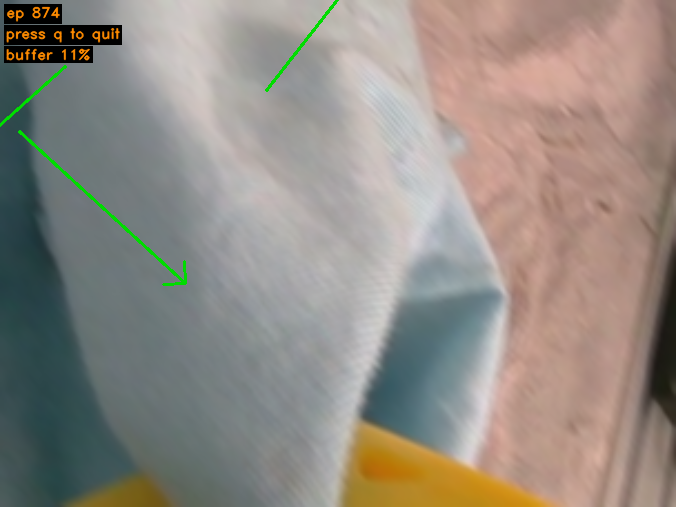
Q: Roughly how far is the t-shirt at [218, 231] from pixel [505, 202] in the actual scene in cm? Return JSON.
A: {"estimate_cm": 26.3}
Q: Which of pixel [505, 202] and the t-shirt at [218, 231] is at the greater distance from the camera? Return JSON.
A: {"estimate": "pixel [505, 202]"}
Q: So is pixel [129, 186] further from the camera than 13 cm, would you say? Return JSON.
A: {"estimate": false}
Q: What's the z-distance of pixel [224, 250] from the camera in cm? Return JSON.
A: {"estimate_cm": 7.6}
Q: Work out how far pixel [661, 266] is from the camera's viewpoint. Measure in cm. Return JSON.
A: {"estimate_cm": 42.3}
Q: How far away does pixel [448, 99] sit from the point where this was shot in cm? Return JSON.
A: {"estimate_cm": 30.9}
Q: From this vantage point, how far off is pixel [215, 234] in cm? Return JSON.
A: {"estimate_cm": 7.7}
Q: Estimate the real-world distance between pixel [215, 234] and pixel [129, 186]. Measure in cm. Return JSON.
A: {"estimate_cm": 1.2}
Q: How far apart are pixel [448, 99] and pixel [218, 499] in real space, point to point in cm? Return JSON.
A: {"estimate_cm": 25.6}
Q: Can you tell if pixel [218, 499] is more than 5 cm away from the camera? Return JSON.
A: {"estimate": true}
